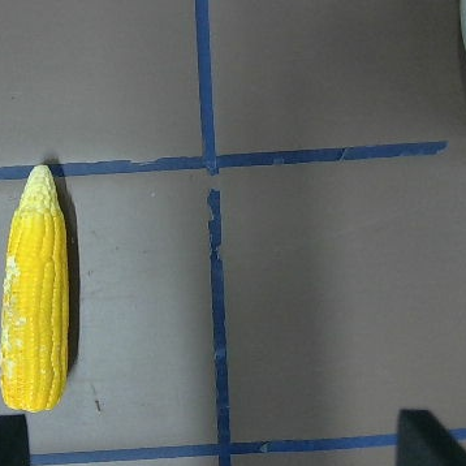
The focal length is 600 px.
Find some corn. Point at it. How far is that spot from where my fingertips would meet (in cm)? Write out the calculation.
Where the fingertips would meet: at (207, 427), depth ≈ 16.0 cm
Corn: at (34, 305), depth ≈ 44.2 cm
Ahead = object depth − fingertip depth = 44.2 − 16.0 = 28.2 cm
Right of the fingertips ≈ -10.5 cm
Down from the fingertips ≈ 1.2 cm
Straight-line distance = √(ahead² + right² + down²) = √(28.2² + (-10.5)² + 1.2²) = 30.1 cm
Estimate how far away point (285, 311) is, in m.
0.488
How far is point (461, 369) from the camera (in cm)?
49.5
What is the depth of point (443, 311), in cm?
48.8
